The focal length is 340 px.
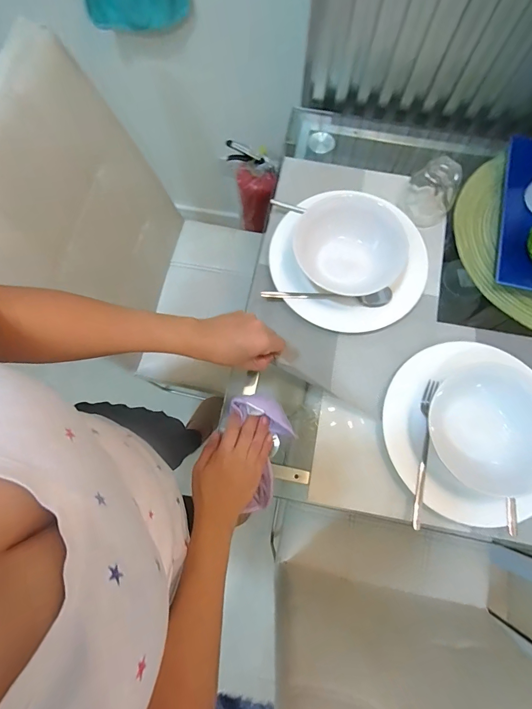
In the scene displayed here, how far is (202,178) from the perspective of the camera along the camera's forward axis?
1.20 metres

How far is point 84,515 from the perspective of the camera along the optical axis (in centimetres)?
20.3

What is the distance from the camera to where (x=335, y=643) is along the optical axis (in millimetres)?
509

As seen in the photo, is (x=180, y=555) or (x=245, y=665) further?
(x=245, y=665)

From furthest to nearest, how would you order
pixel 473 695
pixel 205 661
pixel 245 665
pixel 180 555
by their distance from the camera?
pixel 245 665 → pixel 473 695 → pixel 180 555 → pixel 205 661

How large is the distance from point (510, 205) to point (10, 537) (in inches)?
30.14

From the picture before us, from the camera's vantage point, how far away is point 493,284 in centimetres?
54.3

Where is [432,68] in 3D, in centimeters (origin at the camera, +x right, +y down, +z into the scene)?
(27.3, -46.8, 56.1)

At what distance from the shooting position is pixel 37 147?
1.847ft

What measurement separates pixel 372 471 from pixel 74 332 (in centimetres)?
41.3

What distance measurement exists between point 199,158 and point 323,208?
0.82 metres

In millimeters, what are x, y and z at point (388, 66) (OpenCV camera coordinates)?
(205, -482, 571)

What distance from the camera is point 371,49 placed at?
55.0 centimetres

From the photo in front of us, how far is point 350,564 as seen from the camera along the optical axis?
0.76m

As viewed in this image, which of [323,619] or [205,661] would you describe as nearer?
[205,661]

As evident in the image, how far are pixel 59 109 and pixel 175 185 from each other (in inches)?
28.34

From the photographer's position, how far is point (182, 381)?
82.1 centimetres

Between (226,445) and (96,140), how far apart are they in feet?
1.93

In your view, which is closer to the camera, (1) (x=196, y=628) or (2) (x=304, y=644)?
(1) (x=196, y=628)

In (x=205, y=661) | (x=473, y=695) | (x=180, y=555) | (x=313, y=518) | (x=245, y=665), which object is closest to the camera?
(x=205, y=661)

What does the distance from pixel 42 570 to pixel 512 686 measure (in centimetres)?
68.0

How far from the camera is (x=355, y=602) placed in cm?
62.3

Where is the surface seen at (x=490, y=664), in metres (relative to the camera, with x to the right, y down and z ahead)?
(0.349, 0.483, 0.533)
